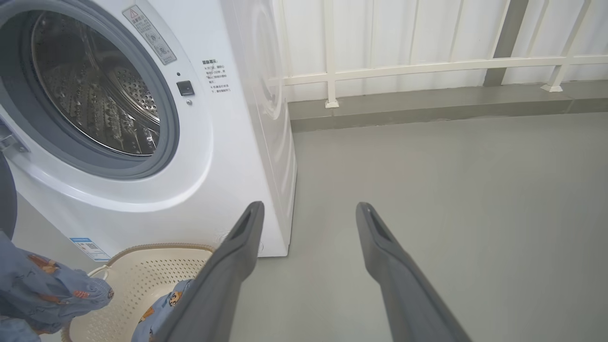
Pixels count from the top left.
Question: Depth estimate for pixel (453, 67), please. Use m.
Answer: 1.097

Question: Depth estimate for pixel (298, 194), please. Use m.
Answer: 0.847

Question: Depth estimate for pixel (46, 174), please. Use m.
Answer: 0.494

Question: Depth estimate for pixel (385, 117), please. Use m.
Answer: 1.149

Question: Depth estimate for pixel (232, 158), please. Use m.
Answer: 0.431

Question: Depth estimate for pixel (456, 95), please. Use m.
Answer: 1.182

